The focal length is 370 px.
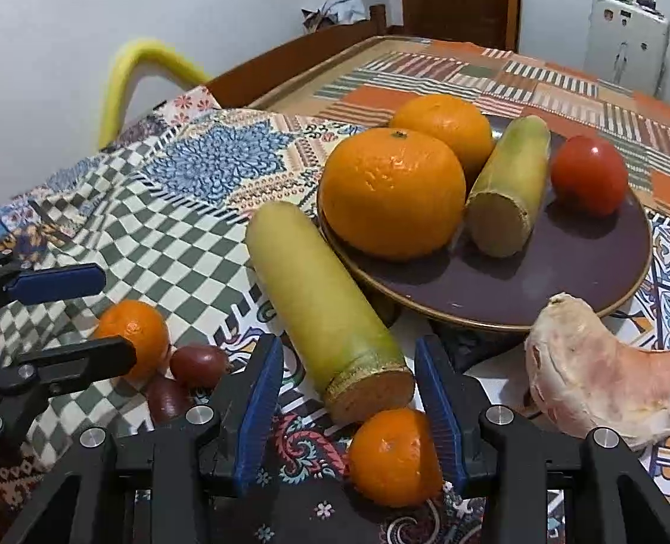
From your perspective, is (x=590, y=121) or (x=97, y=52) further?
(x=97, y=52)

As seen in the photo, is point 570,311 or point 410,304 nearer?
point 570,311

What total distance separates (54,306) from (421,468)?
24.1 cm

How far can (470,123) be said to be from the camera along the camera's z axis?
0.182 m

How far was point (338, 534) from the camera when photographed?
0.345ft

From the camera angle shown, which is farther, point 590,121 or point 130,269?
point 590,121

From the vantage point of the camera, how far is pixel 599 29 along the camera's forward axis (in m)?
0.981

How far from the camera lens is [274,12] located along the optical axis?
1452 mm

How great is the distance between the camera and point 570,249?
0.168 metres

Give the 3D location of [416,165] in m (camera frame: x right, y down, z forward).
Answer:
(0.033, -0.042, 0.141)

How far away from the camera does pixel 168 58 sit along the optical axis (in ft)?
3.601

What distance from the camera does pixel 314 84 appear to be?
0.868 metres

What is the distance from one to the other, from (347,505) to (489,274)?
0.120 meters

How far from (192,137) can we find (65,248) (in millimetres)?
164

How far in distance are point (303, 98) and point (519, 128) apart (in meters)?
0.734

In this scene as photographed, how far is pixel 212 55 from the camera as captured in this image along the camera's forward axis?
4.222 ft

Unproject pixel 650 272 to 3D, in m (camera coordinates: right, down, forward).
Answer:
(0.188, 0.002, 0.161)
